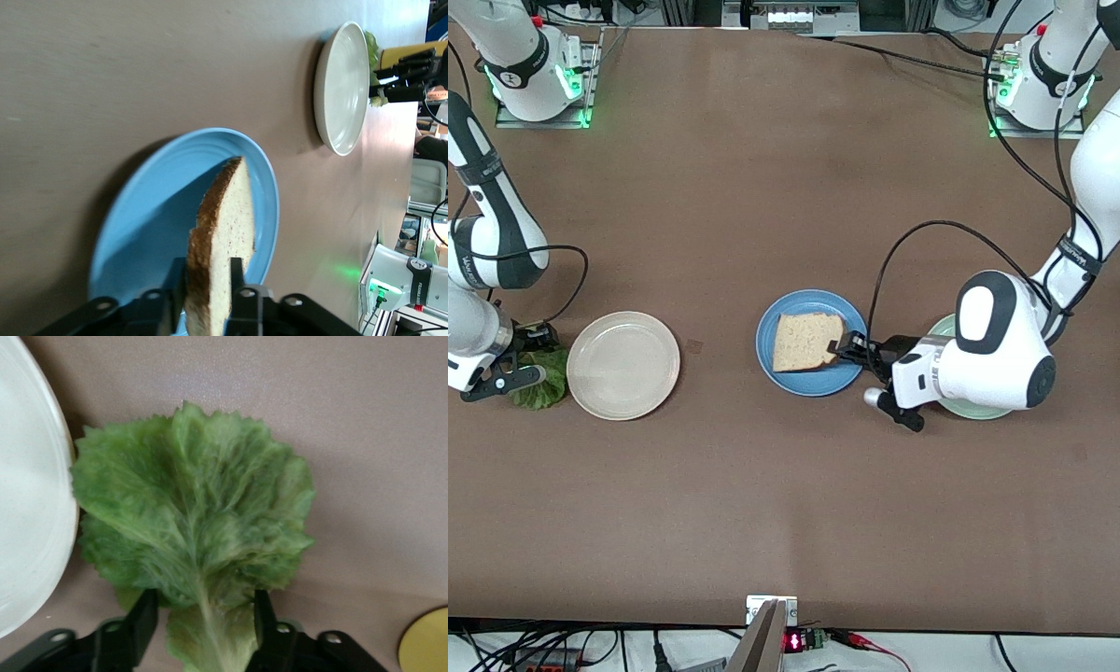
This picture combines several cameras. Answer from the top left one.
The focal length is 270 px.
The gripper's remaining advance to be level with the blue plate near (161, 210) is 0.04 meters.
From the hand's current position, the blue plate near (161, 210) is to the left.
